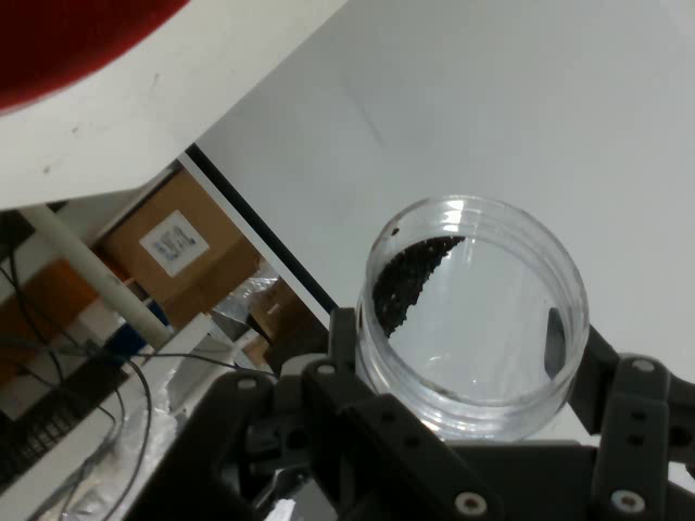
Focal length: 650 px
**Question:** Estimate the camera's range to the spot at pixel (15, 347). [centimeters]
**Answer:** 117.1 cm

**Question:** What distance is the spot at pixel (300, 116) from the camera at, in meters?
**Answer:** 1.059 m

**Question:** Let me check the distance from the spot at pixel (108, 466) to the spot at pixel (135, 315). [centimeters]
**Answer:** 77.8 cm

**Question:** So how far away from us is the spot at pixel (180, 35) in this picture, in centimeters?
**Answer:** 44.4 cm

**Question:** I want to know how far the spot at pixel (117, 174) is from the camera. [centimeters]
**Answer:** 62.6 cm

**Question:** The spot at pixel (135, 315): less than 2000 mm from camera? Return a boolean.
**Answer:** true

